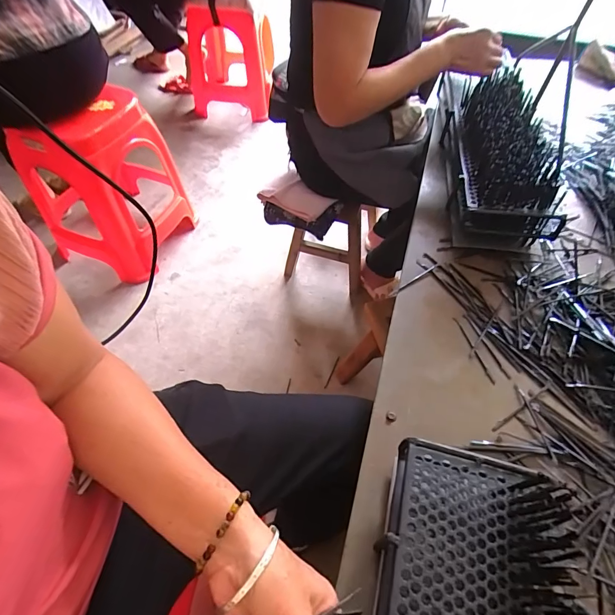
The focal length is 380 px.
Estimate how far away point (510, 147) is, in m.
0.62
